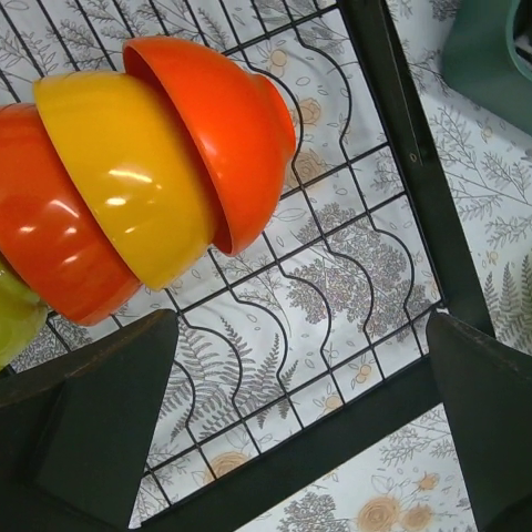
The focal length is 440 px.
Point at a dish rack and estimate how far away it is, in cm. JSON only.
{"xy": [361, 420], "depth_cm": 30.4}
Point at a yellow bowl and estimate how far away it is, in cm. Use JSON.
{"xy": [120, 139], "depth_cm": 17.0}
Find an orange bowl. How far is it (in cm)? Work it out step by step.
Position in the image: (233, 113)
Edge pixels: (181, 38), (271, 215)
Size in the image = sqrt((271 - 181)**2 + (215 - 38)**2) = 199 px
Actual size ~ 8.6 cm
Depth = focal length * actual size / size in the image = 440 * 8.6 / 199 = 19.0 cm
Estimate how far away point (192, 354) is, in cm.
31.0
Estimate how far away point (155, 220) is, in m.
0.180
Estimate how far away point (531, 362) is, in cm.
9.7
